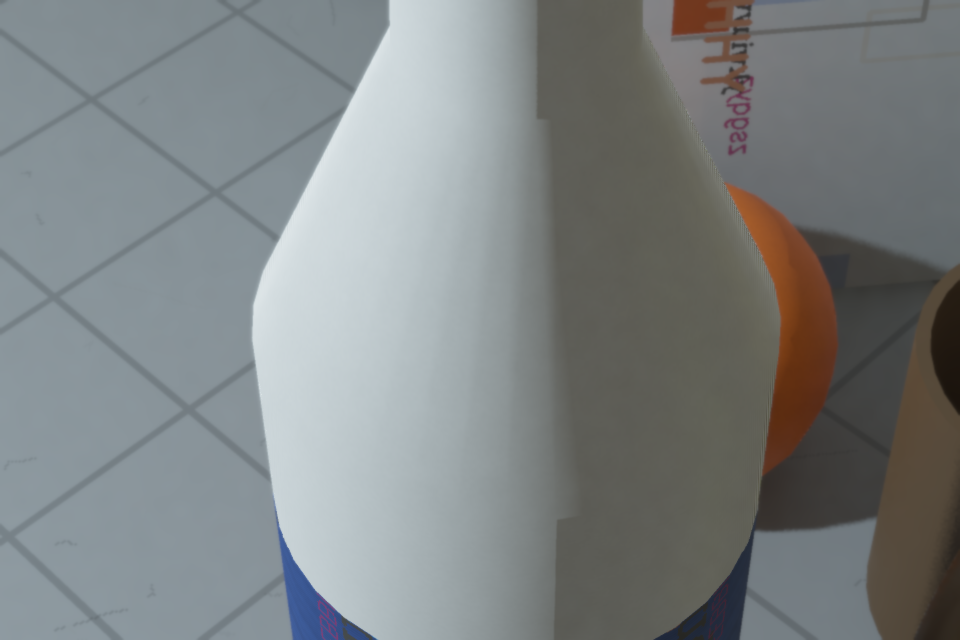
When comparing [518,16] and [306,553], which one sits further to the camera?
[306,553]

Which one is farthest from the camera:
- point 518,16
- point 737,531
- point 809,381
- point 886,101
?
point 886,101

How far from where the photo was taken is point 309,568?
31.1cm

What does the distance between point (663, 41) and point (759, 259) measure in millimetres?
200

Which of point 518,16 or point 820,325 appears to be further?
point 820,325

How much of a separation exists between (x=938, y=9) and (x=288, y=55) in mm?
215

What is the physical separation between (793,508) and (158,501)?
155 mm

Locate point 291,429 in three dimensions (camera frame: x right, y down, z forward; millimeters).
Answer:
(-26, 15, 288)

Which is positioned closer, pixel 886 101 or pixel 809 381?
pixel 809 381

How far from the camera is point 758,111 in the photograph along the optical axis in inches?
20.09

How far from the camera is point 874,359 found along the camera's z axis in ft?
1.784

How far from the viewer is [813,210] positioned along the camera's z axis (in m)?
0.537

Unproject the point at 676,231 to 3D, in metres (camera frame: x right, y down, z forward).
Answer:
(0.025, -0.011, 0.271)

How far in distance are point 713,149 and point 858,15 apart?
50 millimetres

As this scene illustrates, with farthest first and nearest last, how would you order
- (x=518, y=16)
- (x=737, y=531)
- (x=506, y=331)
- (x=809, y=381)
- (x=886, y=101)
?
1. (x=886, y=101)
2. (x=809, y=381)
3. (x=737, y=531)
4. (x=506, y=331)
5. (x=518, y=16)

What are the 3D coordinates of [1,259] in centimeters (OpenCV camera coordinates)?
(-13.1, -1.7, 57.2)

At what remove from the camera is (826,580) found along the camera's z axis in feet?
1.629

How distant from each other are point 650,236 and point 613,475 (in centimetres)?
3.3

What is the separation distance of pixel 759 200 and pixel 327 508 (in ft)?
0.739

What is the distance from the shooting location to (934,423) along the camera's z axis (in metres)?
0.427

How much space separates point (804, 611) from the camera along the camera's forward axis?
0.491 m

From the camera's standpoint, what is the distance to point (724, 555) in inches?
12.12

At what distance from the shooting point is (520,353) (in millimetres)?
267
